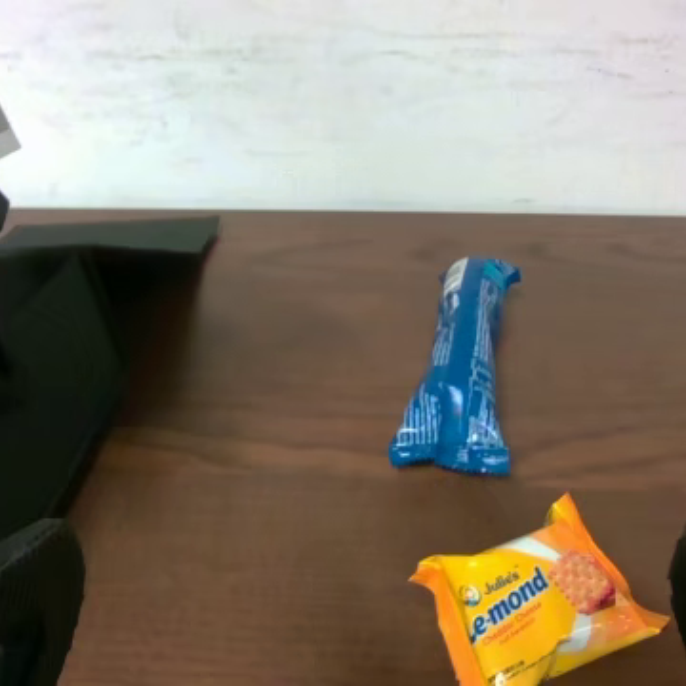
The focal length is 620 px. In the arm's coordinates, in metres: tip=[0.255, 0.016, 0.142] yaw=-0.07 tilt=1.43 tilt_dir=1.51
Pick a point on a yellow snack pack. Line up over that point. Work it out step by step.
Yellow snack pack: pixel (540, 610)
Where the gripper would land: below the image
Error right in the image ≈ 0.059 m
Error up in the image ≈ 0.080 m
Image right, in the arm's axes = (cos(yaw), sin(yaw)) = (cos(-0.07), sin(-0.07)) = (0.998, -0.070)
Image up, in the arm's axes = (-sin(yaw), cos(yaw)) = (0.070, 0.998)
Move = error right × image right + error up × image up = 0.059 × (0.998, -0.070) + 0.080 × (0.070, 0.998) = (0.064, 0.076) m
Target = tip + move = (0.255, 0.016) + (0.064, 0.076) = (0.319, 0.092) m
Distance to move = √(0.064² + 0.076²) = 0.099 m
Lined up before the move (within 0.02 m)? 0.099 ≥ 0.02, so no
